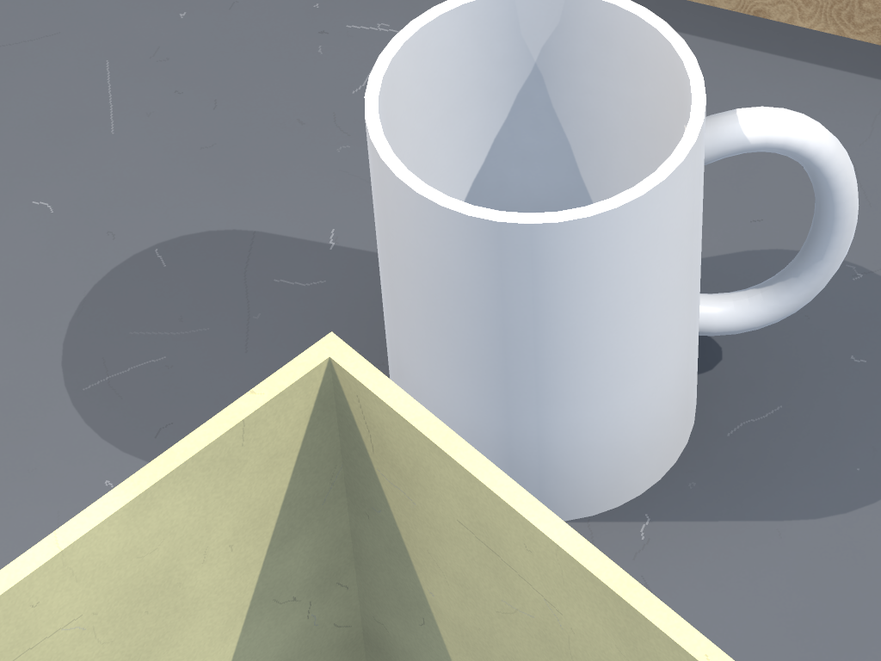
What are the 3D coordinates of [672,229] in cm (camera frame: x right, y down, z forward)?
(5.0, -2.2, 61.3)

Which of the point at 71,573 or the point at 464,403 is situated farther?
the point at 464,403

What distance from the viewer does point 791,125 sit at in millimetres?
627

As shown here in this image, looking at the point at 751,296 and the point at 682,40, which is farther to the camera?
the point at 751,296

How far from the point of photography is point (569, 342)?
2.037ft

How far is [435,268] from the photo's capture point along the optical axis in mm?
613

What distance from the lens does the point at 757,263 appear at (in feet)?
2.36

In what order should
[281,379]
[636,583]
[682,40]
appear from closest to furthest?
[636,583] → [281,379] → [682,40]

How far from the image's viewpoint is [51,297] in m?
0.72

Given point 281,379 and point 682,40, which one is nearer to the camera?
point 281,379

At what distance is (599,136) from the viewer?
66.7 cm

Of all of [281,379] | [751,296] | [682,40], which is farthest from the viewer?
[751,296]

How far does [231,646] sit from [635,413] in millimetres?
118

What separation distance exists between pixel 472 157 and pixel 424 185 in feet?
0.24

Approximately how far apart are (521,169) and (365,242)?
65 millimetres

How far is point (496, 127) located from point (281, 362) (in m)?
0.08

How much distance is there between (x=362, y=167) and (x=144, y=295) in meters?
0.07

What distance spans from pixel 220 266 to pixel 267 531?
17.0 centimetres

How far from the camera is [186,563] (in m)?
0.55

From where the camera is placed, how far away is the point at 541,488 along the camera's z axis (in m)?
0.66

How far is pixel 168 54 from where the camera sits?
0.78 m

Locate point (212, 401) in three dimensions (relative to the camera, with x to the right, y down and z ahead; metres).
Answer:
(-0.055, 0.017, 0.698)

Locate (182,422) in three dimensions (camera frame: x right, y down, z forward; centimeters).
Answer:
(-6.2, 2.2, 69.4)
